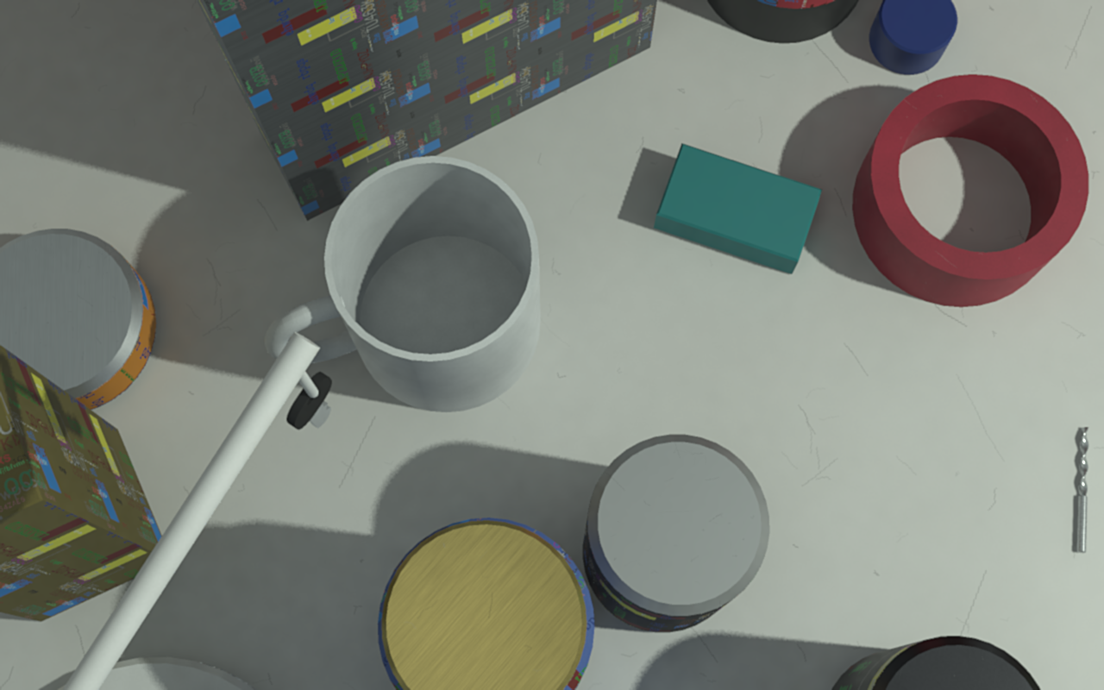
Which is nearer to the camera, would you say: the key at (311, 405) or the cylinder at (912, 34)?

key

Between the spot at (840, 498) and the key at (311, 405), how far is it (meters)? Round it. Leave out the unit.

0.31

does the block at (737, 209) exceed 1 meter in distance from the camera
Answer yes or no.

no

